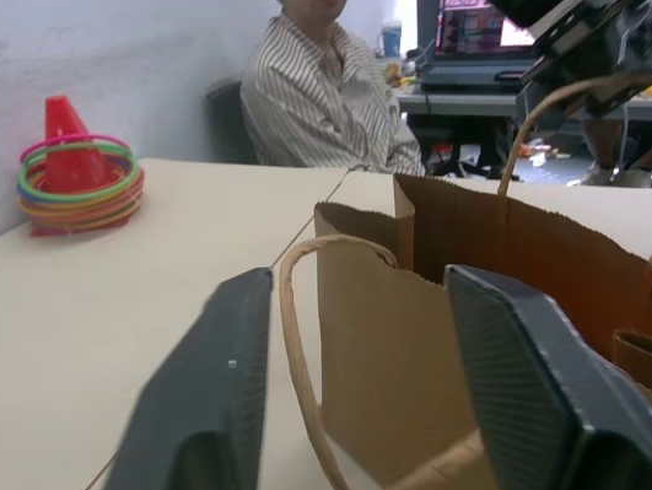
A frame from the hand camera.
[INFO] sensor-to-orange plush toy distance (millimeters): Not in the image.
